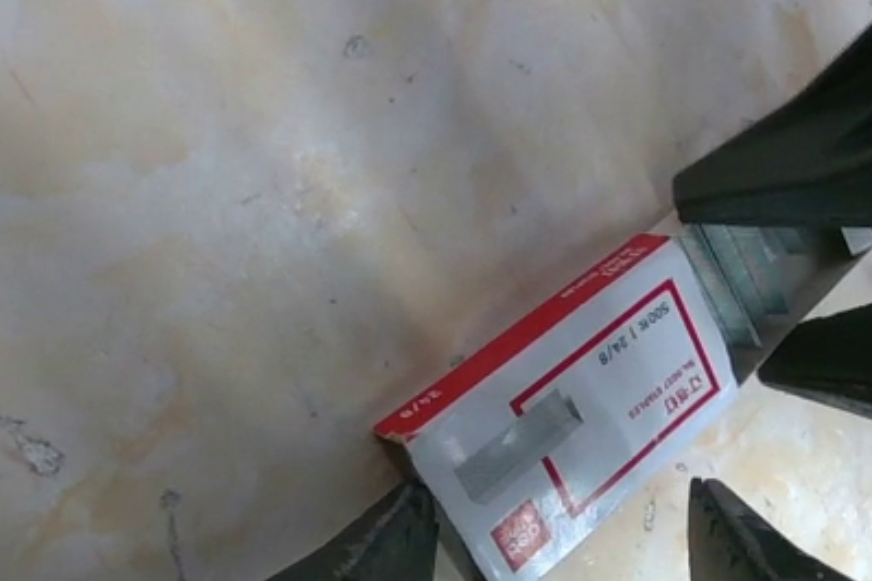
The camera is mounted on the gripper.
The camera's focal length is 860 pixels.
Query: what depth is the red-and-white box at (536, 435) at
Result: 0.151 m
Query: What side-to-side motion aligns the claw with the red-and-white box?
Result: Left 0.004 m
